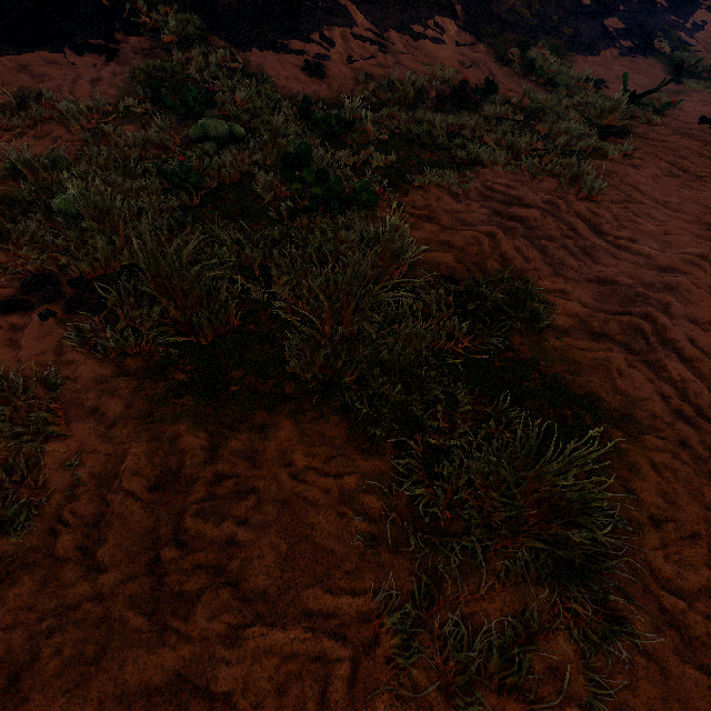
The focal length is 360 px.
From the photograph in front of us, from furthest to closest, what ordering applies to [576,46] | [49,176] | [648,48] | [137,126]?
[648,48], [576,46], [137,126], [49,176]

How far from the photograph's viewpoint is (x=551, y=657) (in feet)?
4.11

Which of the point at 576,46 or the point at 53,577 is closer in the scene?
the point at 53,577

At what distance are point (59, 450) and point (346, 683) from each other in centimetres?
152

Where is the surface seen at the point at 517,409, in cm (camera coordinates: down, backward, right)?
(29, -191, 87)

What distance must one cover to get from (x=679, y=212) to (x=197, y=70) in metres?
6.47

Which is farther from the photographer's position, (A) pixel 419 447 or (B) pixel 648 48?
(B) pixel 648 48

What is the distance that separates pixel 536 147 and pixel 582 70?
666cm

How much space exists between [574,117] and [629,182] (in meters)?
2.75

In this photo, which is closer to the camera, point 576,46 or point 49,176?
point 49,176

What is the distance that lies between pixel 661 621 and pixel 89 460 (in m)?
2.45

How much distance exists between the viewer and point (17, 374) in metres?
1.88

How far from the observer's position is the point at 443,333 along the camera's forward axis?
2.21 m

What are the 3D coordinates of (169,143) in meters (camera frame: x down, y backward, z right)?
(-2.36, -3.96, -2.07)

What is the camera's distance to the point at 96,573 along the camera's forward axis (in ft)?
4.35

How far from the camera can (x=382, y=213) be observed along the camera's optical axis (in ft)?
11.0

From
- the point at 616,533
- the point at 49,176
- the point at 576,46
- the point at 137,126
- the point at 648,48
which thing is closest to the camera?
the point at 616,533

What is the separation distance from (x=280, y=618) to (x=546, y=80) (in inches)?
407

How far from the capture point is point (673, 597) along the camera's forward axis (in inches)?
55.5

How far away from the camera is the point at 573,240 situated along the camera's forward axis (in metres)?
3.33

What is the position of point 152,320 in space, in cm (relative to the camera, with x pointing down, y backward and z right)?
(-21, -215, -123)

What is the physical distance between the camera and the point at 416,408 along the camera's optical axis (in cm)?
192

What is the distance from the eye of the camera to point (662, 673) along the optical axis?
4.14 ft
